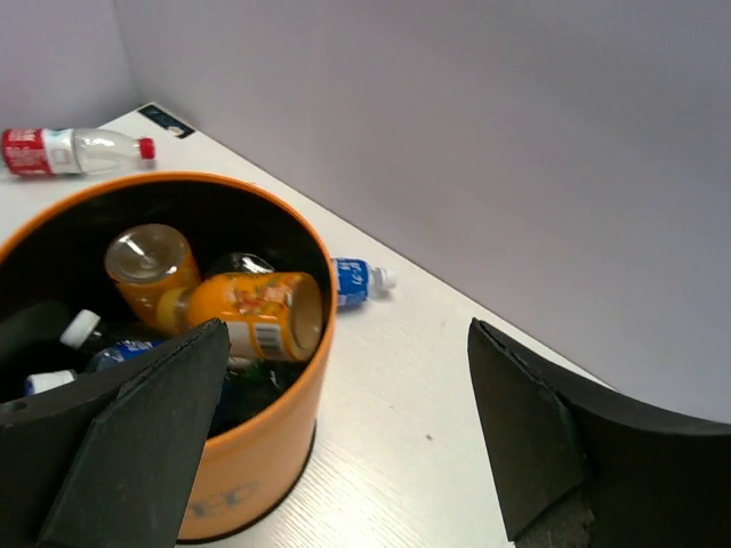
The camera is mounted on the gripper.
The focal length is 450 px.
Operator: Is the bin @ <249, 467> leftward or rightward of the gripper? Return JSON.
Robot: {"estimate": "left"}
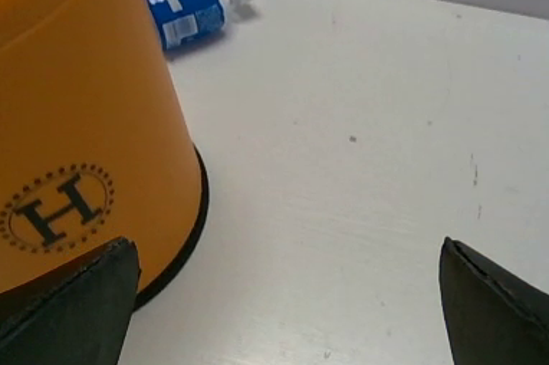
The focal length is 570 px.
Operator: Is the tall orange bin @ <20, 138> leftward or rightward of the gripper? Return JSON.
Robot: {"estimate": "left"}
